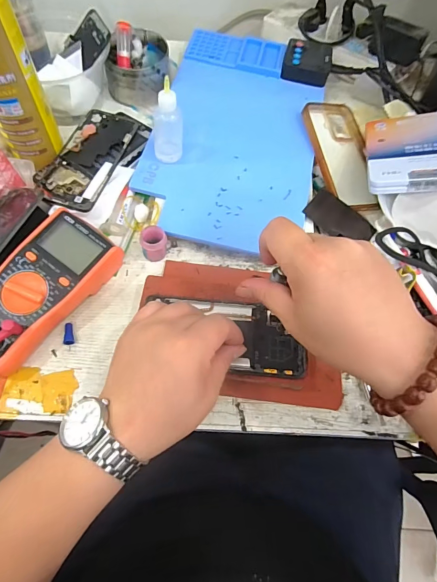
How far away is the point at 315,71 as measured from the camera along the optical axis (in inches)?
21.63

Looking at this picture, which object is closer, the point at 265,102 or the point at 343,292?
the point at 343,292

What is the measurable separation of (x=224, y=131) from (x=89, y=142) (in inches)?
7.13

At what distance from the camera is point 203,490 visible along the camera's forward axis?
1.561 ft

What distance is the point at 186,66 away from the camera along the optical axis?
1.781 feet

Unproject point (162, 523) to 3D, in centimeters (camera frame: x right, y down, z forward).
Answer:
(-7.1, 29.6, 45.1)

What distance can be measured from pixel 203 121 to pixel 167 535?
543 mm

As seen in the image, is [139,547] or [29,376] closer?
[29,376]

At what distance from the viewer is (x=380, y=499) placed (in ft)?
1.60

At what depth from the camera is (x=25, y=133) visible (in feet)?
1.39

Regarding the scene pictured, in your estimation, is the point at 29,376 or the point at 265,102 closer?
the point at 29,376

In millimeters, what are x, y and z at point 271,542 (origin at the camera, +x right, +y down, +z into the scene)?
(62, 299, 424)

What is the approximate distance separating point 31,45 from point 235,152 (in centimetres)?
34.1

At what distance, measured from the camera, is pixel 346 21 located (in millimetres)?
592

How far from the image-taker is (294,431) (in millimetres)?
359

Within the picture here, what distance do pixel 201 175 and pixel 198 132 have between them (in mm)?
71

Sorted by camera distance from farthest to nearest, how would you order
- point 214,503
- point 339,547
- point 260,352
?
point 214,503, point 339,547, point 260,352

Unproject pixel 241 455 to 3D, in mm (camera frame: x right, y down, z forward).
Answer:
(31, 225, 488)

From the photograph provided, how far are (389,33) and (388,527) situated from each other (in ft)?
2.28

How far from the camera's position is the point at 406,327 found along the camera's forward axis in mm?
246

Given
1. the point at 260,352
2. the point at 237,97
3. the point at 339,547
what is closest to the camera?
the point at 260,352

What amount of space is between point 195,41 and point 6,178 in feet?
1.21

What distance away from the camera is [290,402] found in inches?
14.56
